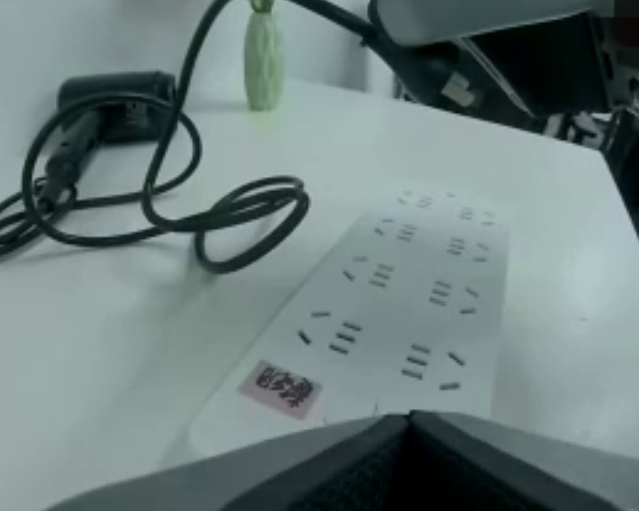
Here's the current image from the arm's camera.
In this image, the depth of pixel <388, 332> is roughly 5.9 inches.
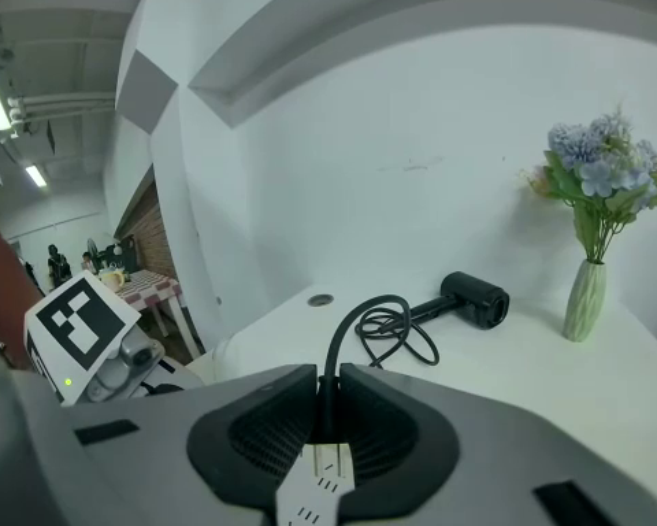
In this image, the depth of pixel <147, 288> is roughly 40.5 inches.
